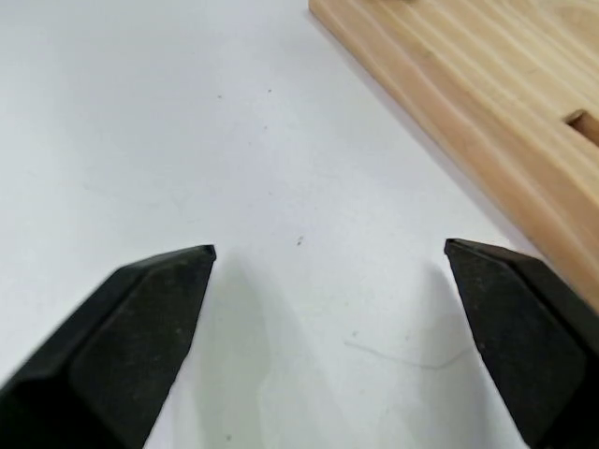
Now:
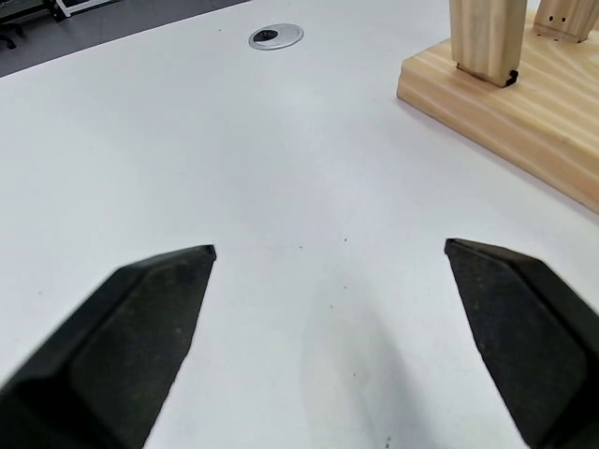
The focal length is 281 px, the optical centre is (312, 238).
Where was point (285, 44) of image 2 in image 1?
out of view
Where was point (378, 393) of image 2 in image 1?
[311, 221]
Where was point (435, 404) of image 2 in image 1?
[366, 227]
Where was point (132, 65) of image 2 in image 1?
out of view
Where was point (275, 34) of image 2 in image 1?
out of view
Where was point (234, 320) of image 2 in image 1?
[158, 169]
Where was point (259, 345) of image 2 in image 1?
[186, 189]
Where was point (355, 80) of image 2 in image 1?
out of view
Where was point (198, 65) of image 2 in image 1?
out of view
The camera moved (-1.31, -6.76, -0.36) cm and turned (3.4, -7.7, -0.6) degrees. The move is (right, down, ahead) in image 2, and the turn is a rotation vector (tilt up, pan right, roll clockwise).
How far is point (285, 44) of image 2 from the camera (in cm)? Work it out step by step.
In image 1: out of view, so can't triangulate
Depth ≈ 31.4 cm
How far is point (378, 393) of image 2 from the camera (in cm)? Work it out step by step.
In image 1: (311, 221)
Lens distortion: small
Corrected for the turn = (311, 221) rotated by (-3.4, 7.7, 0.6) degrees = (349, 238)
Parallax in y = 238 - 393 = -155 px
Pixels from centre = 238 - 238 = 0 px
Depth = (focal length × move down - pixels from centre × move ahead) / parallax = (281 × (-6.76) - 0 × (-0.36)) / (-155) = (-1899.56 - 0) / (-155) = -1899.56 / (-155) = 12.3 cm
